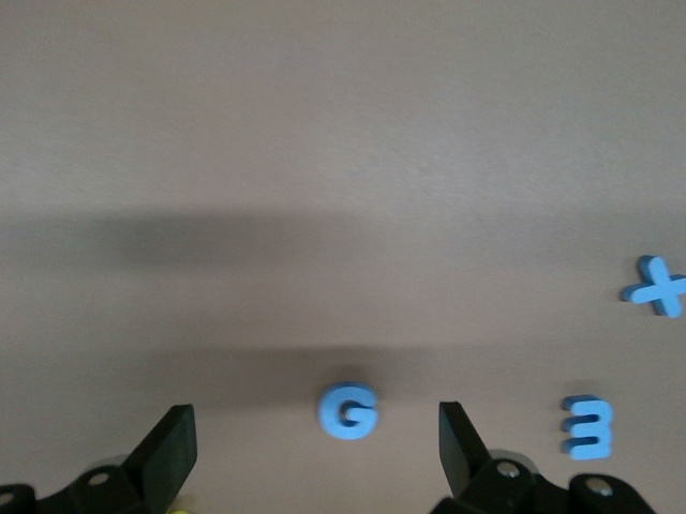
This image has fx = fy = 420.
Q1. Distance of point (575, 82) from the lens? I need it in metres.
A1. 0.219m

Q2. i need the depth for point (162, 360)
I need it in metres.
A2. 0.225m

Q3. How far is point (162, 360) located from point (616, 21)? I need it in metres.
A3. 0.302m

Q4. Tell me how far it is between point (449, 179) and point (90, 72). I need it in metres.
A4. 0.190m

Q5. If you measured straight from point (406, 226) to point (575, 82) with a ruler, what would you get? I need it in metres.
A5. 0.118m

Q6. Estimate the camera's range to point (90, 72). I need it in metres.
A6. 0.203m

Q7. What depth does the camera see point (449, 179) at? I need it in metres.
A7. 0.222m

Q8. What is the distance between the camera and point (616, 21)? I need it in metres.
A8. 0.216m

